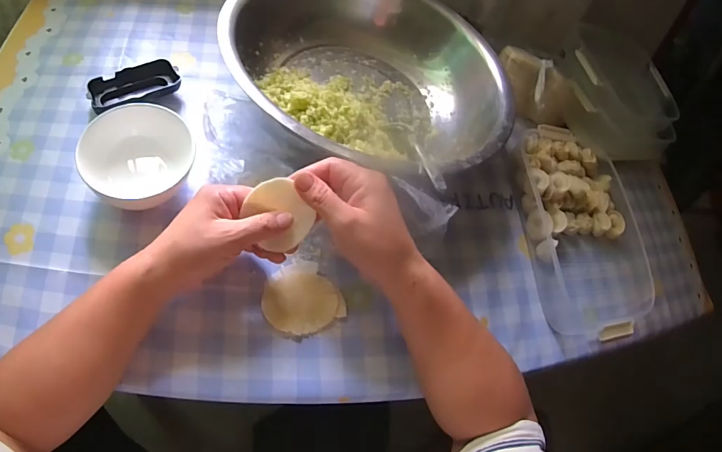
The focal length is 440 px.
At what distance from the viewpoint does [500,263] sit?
0.498 meters

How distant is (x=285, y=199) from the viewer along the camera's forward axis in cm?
35.3

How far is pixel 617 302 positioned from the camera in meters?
0.531

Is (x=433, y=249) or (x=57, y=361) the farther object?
(x=433, y=249)

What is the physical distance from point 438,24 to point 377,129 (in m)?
0.184

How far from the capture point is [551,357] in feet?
1.511

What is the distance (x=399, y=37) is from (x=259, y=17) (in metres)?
0.189

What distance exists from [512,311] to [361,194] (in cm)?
25.0

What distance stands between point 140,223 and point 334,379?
0.768 ft

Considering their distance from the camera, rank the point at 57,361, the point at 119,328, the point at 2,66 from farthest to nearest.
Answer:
the point at 2,66, the point at 119,328, the point at 57,361

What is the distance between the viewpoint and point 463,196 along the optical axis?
522 millimetres

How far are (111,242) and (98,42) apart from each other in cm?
31.2

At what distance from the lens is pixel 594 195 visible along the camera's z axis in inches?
22.40

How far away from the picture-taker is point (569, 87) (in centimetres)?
61.4

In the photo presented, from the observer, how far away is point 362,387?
0.380 m

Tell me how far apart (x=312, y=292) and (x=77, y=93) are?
1.184 ft

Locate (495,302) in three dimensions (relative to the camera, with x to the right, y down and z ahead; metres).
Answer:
(0.155, 0.087, 0.470)

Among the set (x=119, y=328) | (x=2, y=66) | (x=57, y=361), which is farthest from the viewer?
(x=2, y=66)

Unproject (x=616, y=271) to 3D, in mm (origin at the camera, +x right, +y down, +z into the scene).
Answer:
(380, 78, 557)

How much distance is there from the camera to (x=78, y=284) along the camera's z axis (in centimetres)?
33.6

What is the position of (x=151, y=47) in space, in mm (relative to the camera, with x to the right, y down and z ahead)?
(-274, -238, 497)
